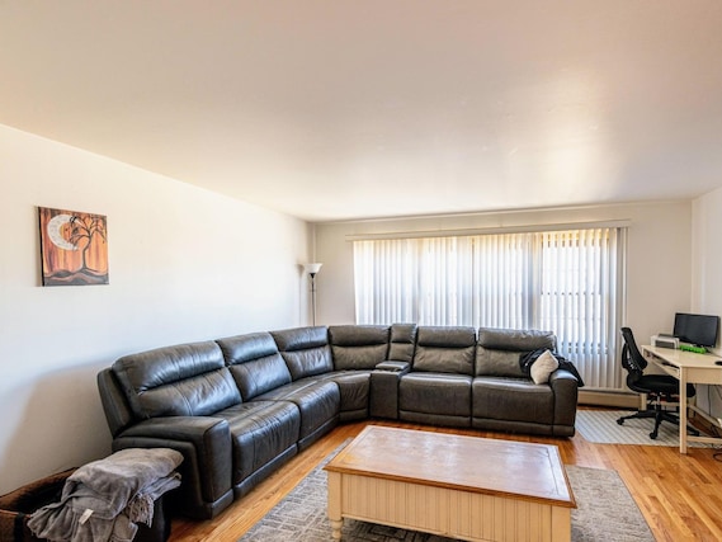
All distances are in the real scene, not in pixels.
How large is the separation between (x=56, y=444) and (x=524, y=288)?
15.3 feet

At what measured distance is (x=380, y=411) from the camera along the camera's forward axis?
419cm

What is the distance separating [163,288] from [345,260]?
9.23ft

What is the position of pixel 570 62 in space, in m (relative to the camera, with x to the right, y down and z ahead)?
(0.86, -0.85, 1.56)

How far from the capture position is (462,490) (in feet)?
6.60

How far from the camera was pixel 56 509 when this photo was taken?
2.01 m

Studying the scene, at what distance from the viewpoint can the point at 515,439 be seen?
3.59m

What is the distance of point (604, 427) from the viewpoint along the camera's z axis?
3824mm

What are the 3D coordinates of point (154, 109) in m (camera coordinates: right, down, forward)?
(-1.08, -0.85, 2.09)

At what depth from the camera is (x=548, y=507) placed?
187 centimetres

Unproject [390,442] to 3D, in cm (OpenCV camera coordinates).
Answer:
(20, 115, 260)

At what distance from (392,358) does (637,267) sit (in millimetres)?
3043

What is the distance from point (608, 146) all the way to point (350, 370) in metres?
3.43

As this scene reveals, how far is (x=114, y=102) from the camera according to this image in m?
2.01

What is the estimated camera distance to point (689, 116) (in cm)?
204

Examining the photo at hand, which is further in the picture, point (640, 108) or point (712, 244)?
point (712, 244)

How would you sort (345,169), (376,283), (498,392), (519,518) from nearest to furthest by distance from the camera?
1. (519,518)
2. (345,169)
3. (498,392)
4. (376,283)

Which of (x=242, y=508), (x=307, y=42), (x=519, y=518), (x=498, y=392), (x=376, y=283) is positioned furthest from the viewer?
(x=376, y=283)

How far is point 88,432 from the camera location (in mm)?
2819

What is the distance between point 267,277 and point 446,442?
305 centimetres

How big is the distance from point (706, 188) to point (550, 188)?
5.10 ft

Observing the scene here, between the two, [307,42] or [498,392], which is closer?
[307,42]

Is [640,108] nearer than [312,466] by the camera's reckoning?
Yes
